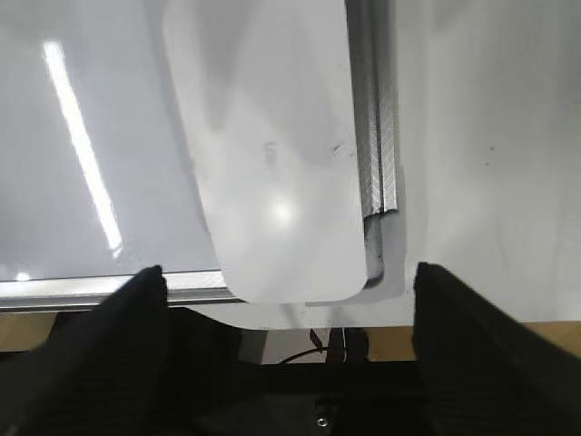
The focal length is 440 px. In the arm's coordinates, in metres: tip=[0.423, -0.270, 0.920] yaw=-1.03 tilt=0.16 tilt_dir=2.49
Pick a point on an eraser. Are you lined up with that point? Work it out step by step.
Eraser: pixel (273, 154)
Where the gripper would land: (307, 198)
Offset right in the picture ≈ -0.013 m
Offset up in the picture ≈ 0.017 m
Picture right, in the arm's axes = (cos(yaw), sin(yaw)) = (cos(-1.03), sin(-1.03)) = (0.515, -0.857)
Picture up, in the arm's axes = (-sin(yaw), cos(yaw)) = (0.857, 0.515)
Move = offset right · picture right + offset up · picture up = -0.013 · (0.515, -0.857) + 0.017 · (0.857, 0.515) = (0.008, 0.020) m
New position = tip + move = (0.423, -0.270) + (0.008, 0.020) = (0.431, -0.250) m
Length of the move = √(0.008² + 0.020²) = 0.022 m
Lined up (within 0.02 m)? 0.022 ≥ 0.02, so no
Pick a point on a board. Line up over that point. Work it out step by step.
Board: pixel (92, 136)
Where the gripper would land: (307, 198)
Offset right in the picture ≈ -0.101 m
Offset up in the picture ≈ 0.008 m
Picture right, in the arm's axes = (cos(yaw), sin(yaw)) = (cos(-1.03), sin(-1.03)) = (0.515, -0.857)
Picture up, in the arm's axes = (-sin(yaw), cos(yaw)) = (0.857, 0.515)
Move = offset right · picture right + offset up · picture up = -0.101 · (0.515, -0.857) + 0.008 · (0.857, 0.515) = (-0.045, 0.091) m
New position = tip + move = (0.423, -0.270) + (-0.045, 0.091) = (0.378, -0.179) m
Length of the move = √((-0.045)² + 0.091²) = 0.102 m
Lined up before moving (within 0.02 m)? 0.102 ≥ 0.02, so no
